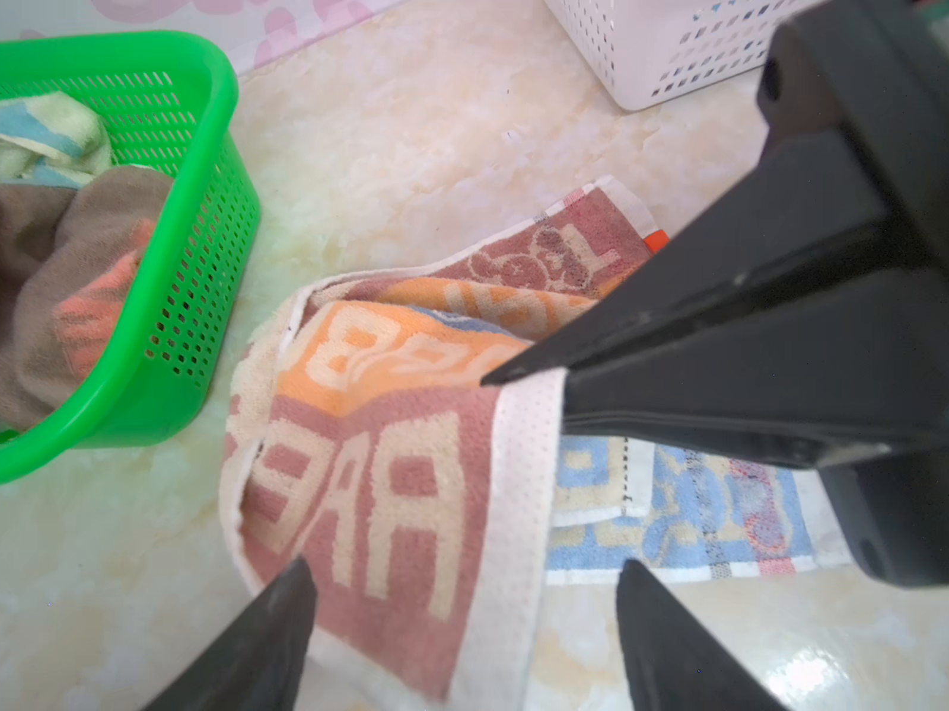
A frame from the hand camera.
[INFO] gripper-frame vertical shift to the brown towel at (22, 270): up: 26mm
[INFO] gripper-frame vertical shift to the green basket at (156, 82): up: 121mm
[INFO] remaining fingertip advance to the brown towel at (22, 270): 163mm
